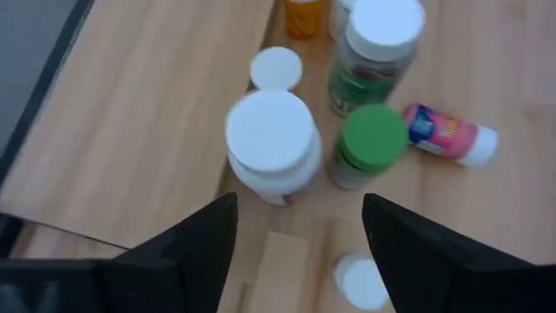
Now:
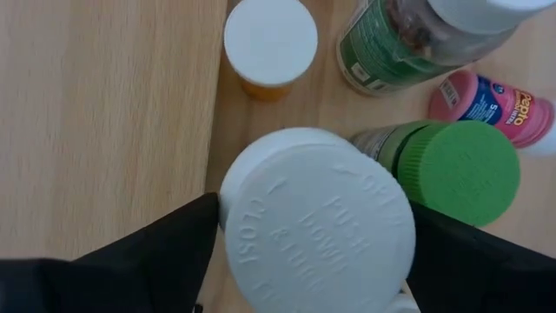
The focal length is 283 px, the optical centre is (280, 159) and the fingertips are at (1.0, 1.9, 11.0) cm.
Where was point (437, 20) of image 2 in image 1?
[361, 58]
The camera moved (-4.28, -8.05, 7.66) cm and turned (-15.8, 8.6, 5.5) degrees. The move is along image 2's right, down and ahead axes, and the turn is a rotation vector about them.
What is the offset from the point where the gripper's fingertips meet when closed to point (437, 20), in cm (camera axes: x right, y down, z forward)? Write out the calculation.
In image 1: (361, 58)
Lens distortion: small
Without the rotation = (361, 58) rotated by (15.8, -8.6, -5.5) degrees = (310, -44)
Disparity in x = 310 - 437 = -127 px
Pixels from centre = 310 - 280 = 30 px
Depth = (focal length * move right - pixels from centre * move ahead) / disparity = (283 * (-4.28) - 30 * 7.66) / (-127) = (-1211.24 - 229.8) / (-127) = -1441.04 / (-127) = 11.3 cm
Right of the camera = (x - centre x) * depth / focal length = (437 - 280) * 11.3 / 283 = 6.3 cm
Down from the camera = (y - centre y) * depth / focal length = (20 - 159) * 11.3 / 283 = -5.6 cm
From the fingertips = (right, down, depth) - fingertips = (6.3, -5.6, 11.3) - (1.0, 1.9, 11.0) = (5.3, -7.5, 0.3) cm
Between the fingers? no
